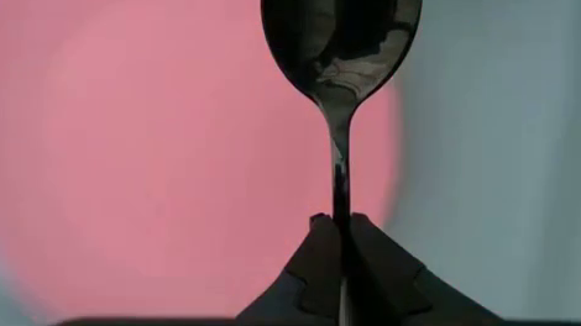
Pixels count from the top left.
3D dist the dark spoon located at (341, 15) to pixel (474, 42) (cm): 12
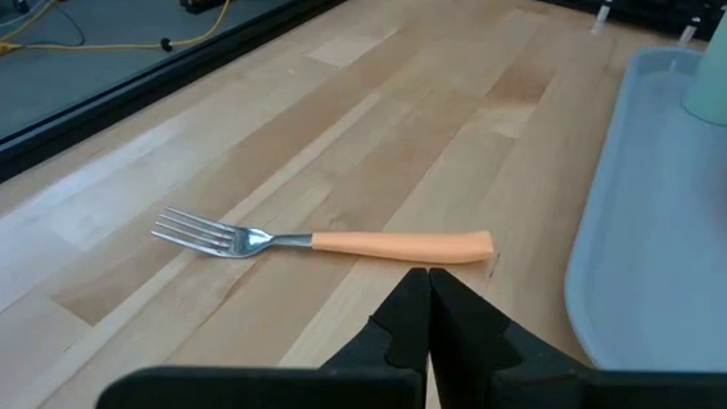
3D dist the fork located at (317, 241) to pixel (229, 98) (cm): 19
